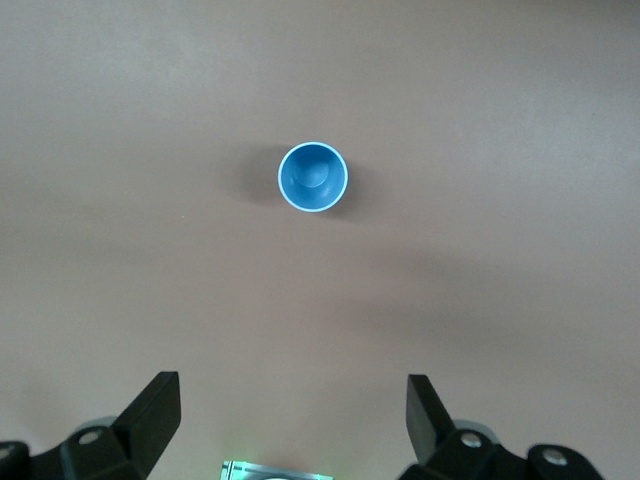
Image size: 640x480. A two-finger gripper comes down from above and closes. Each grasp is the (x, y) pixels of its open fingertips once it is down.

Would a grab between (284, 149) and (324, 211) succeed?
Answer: Yes

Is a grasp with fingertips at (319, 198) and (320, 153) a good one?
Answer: No

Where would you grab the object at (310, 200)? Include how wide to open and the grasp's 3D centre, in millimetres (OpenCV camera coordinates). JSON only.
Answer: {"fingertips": [[276, 173], [349, 179]], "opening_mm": 90, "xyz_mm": [-11, -80, 476]}

